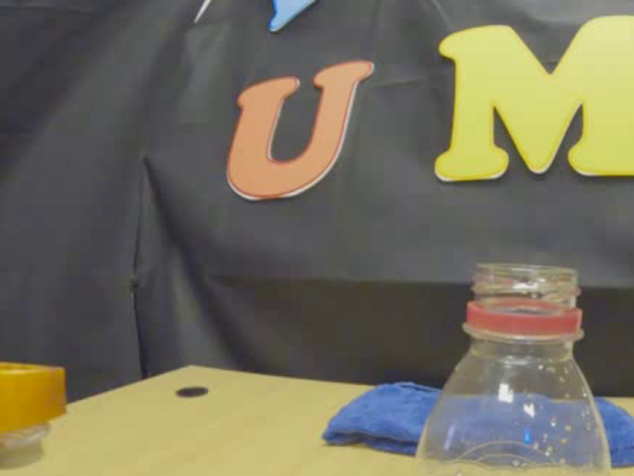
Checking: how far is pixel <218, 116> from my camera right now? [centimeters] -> About 120.0cm
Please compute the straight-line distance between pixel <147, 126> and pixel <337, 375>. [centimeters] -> About 102.2cm
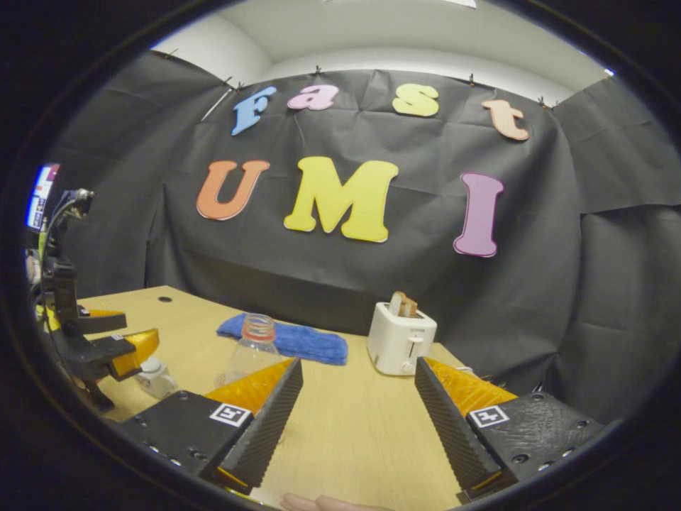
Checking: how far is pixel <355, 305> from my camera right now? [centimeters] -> About 72.0cm
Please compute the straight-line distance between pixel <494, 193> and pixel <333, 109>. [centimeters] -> About 76.6cm
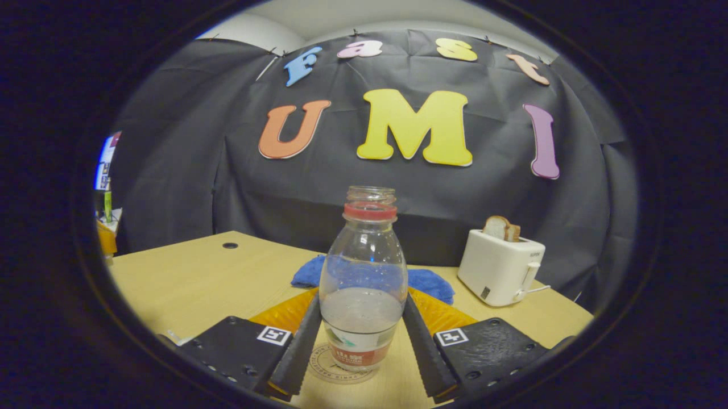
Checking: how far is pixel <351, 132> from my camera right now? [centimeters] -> About 59.9cm
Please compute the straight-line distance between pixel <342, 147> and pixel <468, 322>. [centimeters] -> About 63.6cm
